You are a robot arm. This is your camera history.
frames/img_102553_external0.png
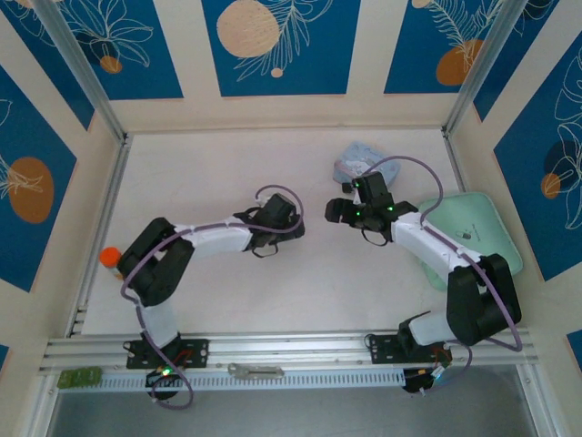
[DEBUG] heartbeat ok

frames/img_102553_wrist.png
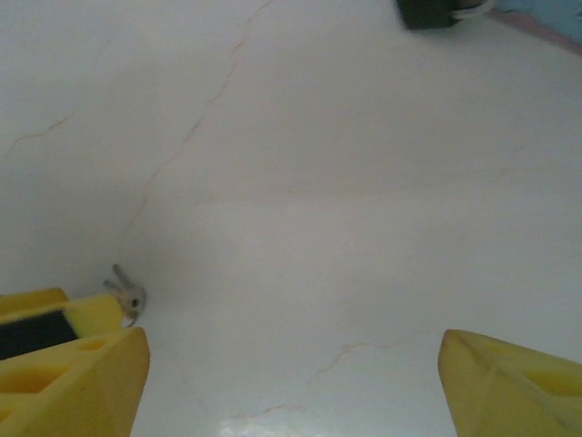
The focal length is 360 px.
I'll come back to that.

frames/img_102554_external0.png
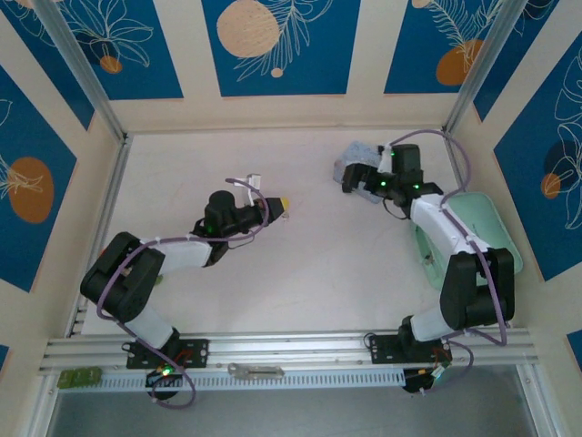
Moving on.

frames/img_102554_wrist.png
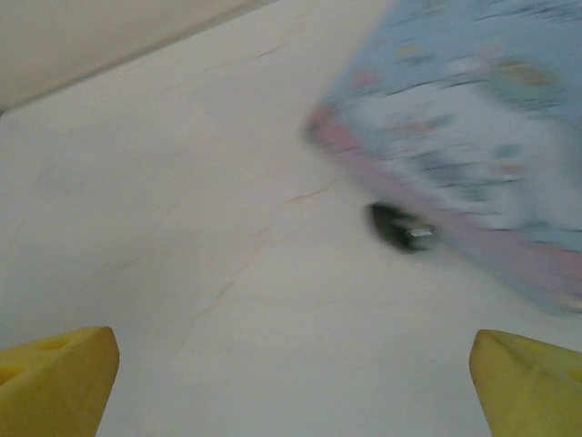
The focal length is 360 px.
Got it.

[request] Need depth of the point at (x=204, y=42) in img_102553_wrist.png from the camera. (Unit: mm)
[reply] 239
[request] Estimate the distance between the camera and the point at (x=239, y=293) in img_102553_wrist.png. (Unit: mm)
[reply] 214
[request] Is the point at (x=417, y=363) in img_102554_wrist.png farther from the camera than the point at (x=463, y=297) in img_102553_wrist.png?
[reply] yes
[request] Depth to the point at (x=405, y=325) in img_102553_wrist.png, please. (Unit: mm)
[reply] 178
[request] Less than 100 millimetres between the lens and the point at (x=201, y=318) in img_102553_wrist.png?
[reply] no
